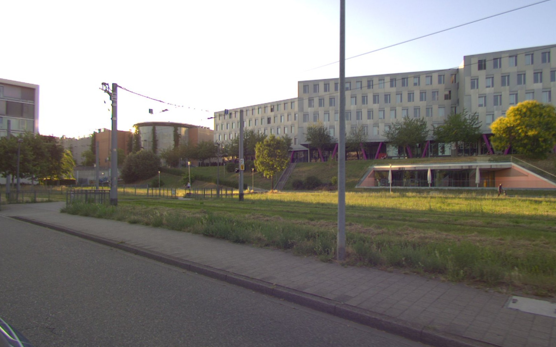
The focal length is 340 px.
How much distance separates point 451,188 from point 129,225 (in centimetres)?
5037

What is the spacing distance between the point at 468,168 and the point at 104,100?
186 feet

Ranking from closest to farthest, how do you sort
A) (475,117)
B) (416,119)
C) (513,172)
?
(513,172), (475,117), (416,119)

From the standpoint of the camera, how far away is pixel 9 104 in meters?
79.3

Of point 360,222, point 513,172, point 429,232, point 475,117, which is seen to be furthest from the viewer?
point 475,117

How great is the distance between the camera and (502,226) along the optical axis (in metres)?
8.92

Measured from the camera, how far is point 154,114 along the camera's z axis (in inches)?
817

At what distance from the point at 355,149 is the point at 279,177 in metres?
19.0

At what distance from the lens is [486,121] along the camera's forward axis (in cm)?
6796

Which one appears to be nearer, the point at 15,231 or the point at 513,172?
the point at 15,231

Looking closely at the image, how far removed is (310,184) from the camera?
63.3 m

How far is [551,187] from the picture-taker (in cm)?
4507

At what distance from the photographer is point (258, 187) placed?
242 ft

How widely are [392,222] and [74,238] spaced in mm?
8860

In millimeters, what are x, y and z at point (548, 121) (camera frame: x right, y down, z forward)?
(40339, -7511, 49341)

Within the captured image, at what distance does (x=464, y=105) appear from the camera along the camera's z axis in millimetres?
69482

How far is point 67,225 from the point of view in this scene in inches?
436

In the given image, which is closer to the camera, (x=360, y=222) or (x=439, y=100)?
(x=360, y=222)

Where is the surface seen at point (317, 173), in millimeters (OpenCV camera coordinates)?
(8478, 81, 71397)

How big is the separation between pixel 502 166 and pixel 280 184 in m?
39.8

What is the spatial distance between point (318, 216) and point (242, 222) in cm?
271

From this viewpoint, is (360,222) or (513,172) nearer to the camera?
(360,222)

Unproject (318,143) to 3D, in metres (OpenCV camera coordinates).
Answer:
(9.66, -6.89, 79.63)
